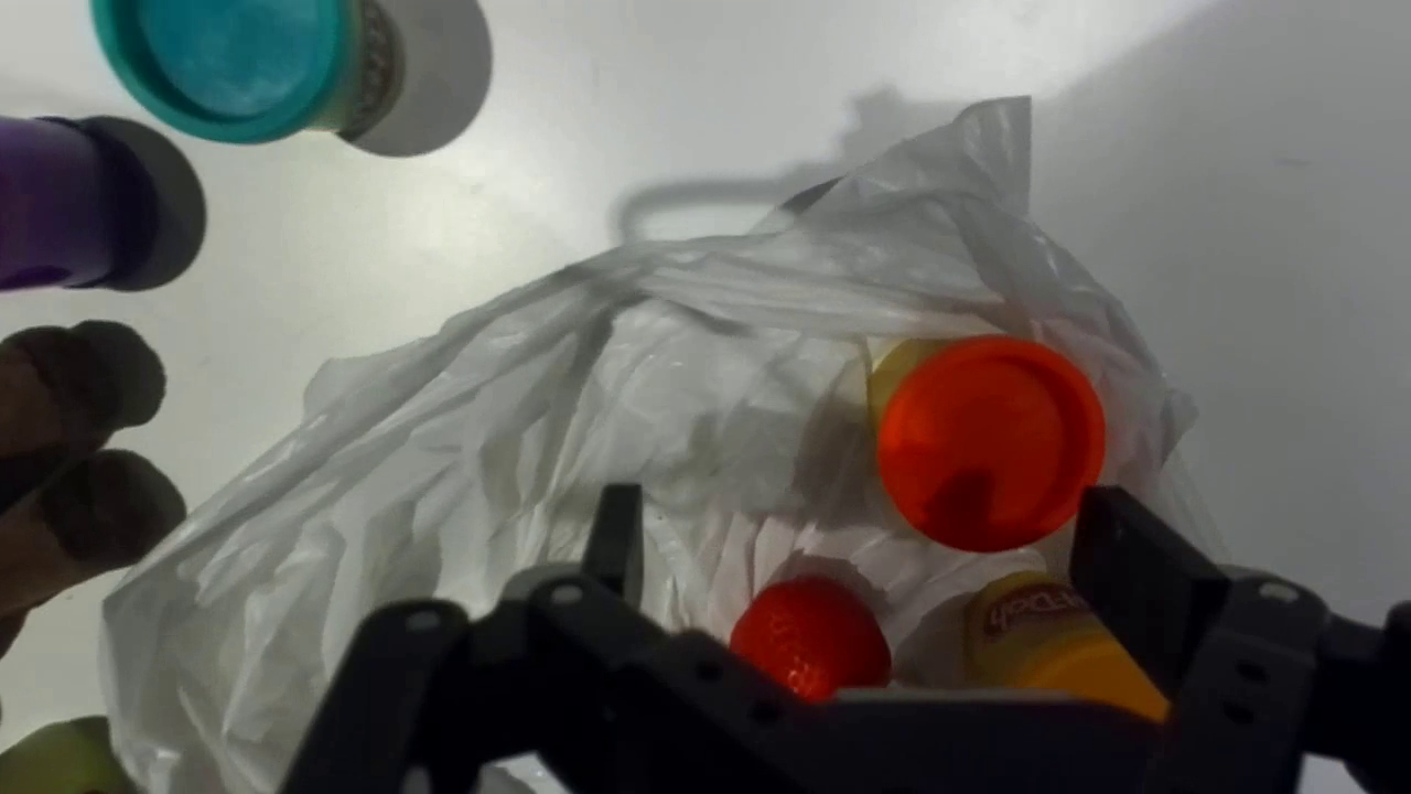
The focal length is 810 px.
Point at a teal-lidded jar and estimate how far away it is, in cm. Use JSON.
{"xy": [251, 70], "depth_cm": 17.0}
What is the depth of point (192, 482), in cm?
24.6
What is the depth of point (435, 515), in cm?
22.2
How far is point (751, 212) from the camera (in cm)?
22.7
